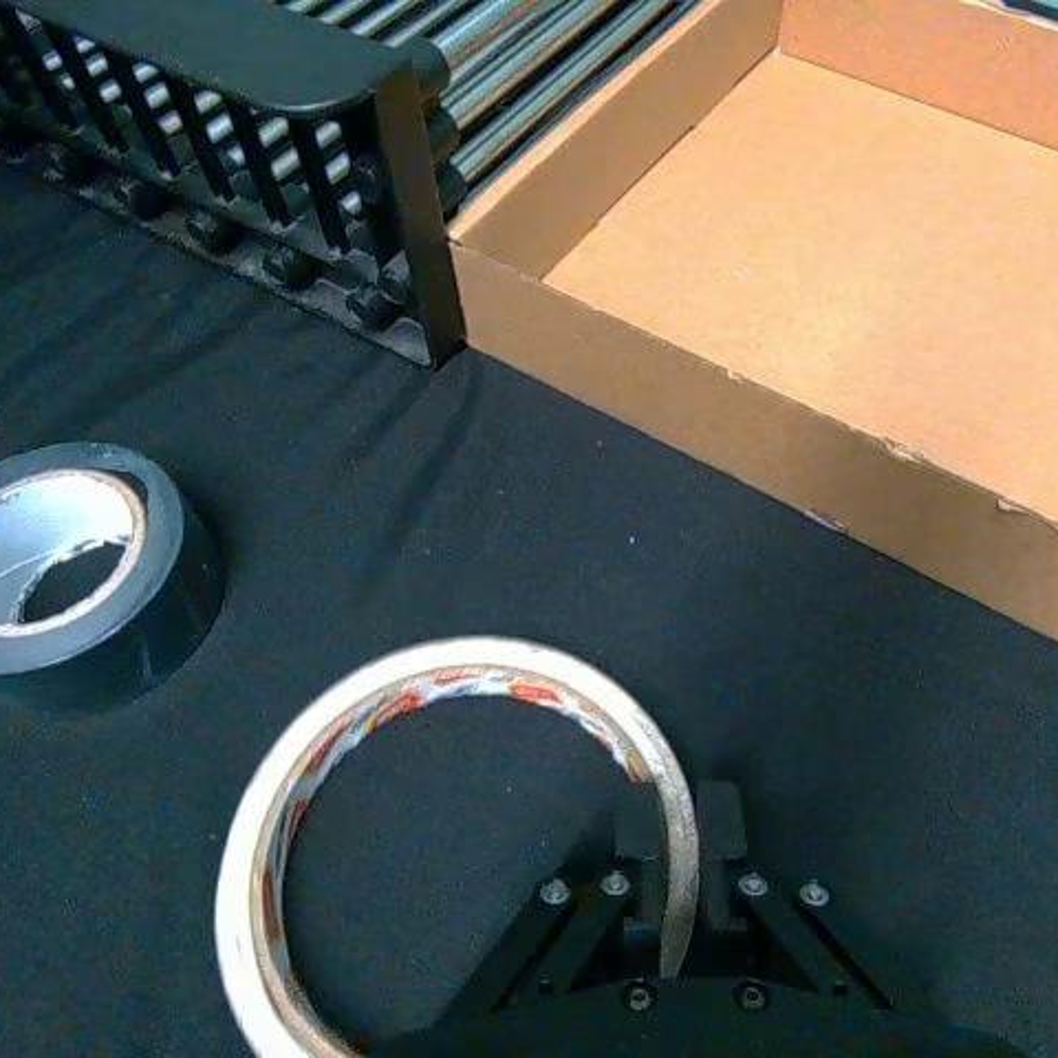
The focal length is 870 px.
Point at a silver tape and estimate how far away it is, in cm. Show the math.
Location: (164, 583)
Endpoints: (79, 444), (79, 708)
Apparent size = 708 - 444 = 264 px
Physical size ≈ 6.2 cm
Depth = focal length · physical size / apparent size = 870 · 6.2 / 264 = 20.4 cm
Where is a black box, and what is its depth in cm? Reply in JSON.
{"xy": [245, 56], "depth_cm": 18.1}
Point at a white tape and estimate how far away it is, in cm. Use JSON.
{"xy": [386, 693], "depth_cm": 19.3}
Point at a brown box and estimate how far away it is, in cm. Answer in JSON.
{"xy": [909, 265], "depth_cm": 28.0}
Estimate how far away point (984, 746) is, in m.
0.20
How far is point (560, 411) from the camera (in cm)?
24.5
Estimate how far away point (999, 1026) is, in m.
0.17
